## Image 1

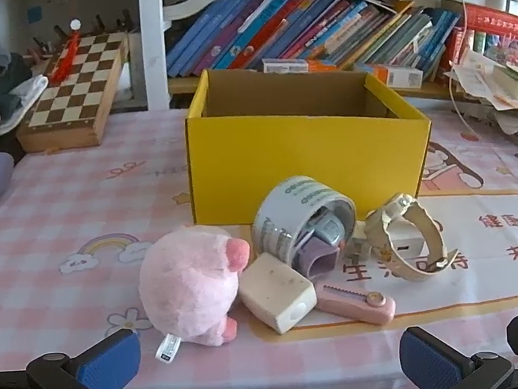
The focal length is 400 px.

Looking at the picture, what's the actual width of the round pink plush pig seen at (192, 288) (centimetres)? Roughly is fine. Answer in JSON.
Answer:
{"value_cm": 7}
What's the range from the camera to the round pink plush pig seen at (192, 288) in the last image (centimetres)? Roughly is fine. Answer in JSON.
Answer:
{"value_cm": 25}
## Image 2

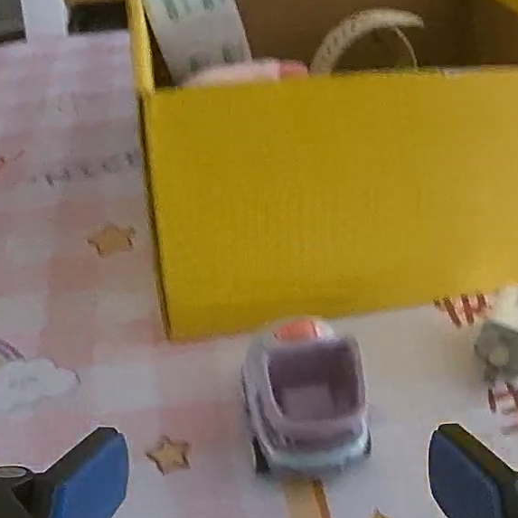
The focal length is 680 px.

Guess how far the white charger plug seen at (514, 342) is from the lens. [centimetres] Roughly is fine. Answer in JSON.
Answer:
{"value_cm": 26}
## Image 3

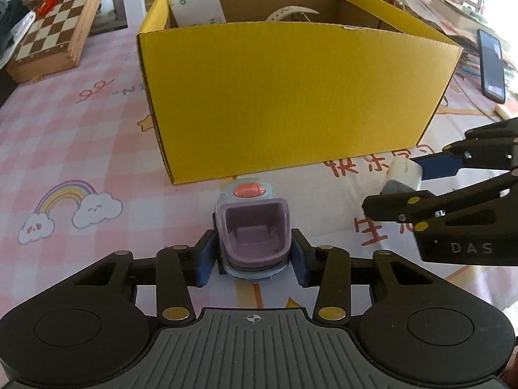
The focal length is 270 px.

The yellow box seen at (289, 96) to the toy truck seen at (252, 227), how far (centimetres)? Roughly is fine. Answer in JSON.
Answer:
{"value_cm": 8}
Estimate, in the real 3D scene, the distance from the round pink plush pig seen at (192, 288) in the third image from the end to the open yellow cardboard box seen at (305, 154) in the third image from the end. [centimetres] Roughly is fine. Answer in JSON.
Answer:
{"value_cm": 18}
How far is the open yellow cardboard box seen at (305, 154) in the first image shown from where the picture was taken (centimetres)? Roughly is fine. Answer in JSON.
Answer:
{"value_cm": 36}
